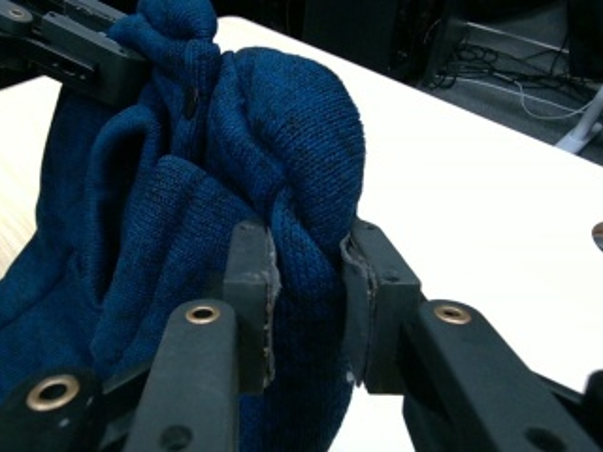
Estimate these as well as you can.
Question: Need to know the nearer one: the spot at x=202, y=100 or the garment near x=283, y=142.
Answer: the garment near x=283, y=142

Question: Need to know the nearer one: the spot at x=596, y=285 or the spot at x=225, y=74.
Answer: the spot at x=225, y=74

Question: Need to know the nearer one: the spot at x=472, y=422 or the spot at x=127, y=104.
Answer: the spot at x=472, y=422

